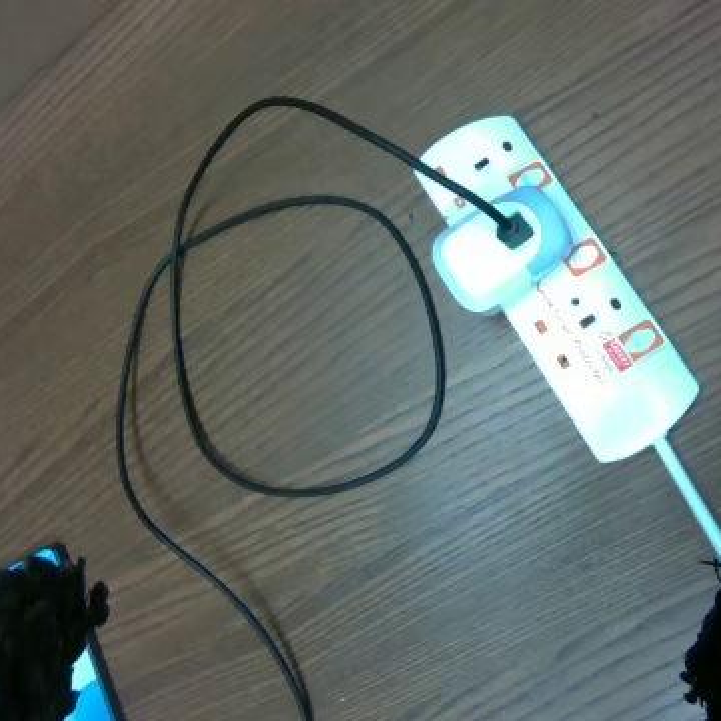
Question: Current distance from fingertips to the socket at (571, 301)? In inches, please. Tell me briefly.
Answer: Close to 11.0 inches.

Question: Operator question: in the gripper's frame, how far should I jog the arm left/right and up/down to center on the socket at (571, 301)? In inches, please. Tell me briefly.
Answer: The gripper should go 3.5 inches right and 1.9 inches down.

